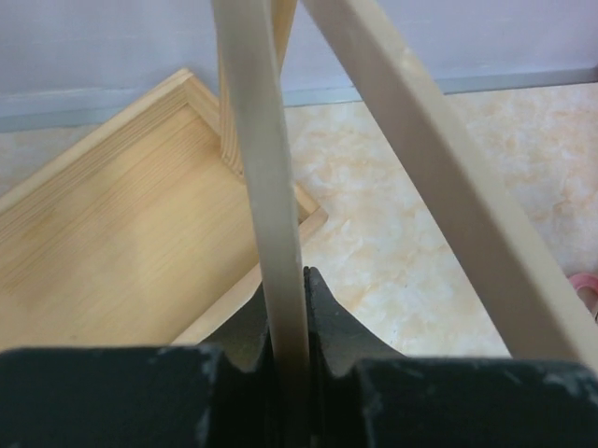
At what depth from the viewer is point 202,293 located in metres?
0.437

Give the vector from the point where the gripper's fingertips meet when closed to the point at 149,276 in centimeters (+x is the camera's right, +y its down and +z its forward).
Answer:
(-16.1, 3.8, 28.6)

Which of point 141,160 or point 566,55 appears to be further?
point 566,55

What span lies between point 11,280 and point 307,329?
44.8cm

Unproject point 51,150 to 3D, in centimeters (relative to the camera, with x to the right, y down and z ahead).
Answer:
(-28.5, -8.5, 45.9)

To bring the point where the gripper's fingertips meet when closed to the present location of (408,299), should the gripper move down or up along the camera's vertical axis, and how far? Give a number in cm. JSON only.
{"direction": "down", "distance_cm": 6.8}

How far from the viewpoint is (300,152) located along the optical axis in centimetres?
49.8

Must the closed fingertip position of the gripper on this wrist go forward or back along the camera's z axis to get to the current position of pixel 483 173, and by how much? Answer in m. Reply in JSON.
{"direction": "back", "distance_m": 0.044}

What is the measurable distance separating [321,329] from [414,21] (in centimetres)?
44.9

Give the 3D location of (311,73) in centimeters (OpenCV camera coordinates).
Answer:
(1.5, -18.4, 49.2)

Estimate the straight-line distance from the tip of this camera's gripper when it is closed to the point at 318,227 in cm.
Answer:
28.2

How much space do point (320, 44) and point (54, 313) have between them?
0.404m

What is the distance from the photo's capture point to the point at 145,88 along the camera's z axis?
492 mm

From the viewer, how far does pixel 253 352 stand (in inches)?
2.90

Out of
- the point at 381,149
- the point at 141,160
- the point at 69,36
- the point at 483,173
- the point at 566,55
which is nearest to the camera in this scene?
the point at 483,173

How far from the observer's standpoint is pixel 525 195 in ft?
1.712

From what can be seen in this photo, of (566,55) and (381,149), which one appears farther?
(566,55)

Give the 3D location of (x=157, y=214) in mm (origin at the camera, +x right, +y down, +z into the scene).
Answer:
(-160, -11, 453)

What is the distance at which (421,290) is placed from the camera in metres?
0.474

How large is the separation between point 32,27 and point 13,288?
10.32 inches

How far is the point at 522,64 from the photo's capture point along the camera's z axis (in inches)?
22.42

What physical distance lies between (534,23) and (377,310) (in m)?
0.396

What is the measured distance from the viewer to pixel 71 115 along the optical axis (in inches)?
18.67

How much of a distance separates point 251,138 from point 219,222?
0.401m

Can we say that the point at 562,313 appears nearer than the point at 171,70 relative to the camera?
Yes

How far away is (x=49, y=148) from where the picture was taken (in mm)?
460

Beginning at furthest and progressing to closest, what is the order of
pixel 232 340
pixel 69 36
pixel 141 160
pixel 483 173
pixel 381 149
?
pixel 381 149 > pixel 141 160 > pixel 69 36 > pixel 483 173 > pixel 232 340
